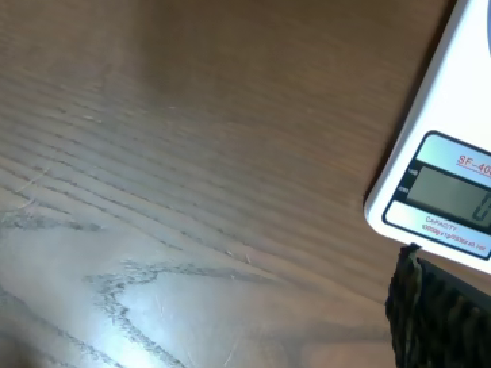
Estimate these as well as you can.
> Robot, how far are your fingertips from the display seen at (441,191)? In mm, please.
188 mm.
